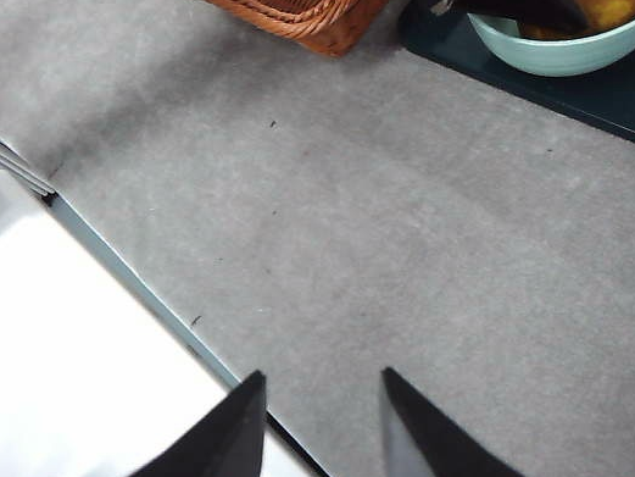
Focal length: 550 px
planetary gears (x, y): not in the image
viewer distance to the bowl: 11.5 inches
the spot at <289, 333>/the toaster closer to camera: not found
